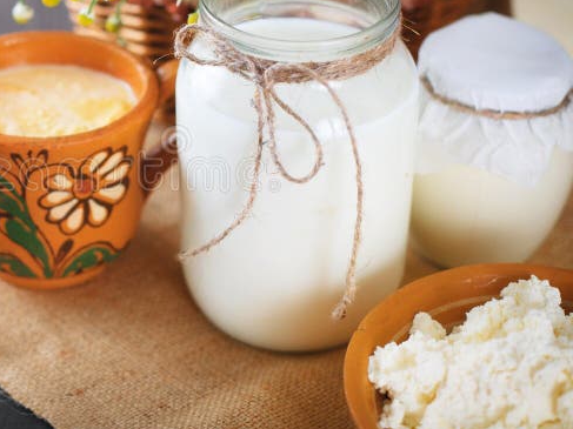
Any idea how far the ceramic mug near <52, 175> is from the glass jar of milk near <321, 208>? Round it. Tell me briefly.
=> Around 12 centimeters, point to point.
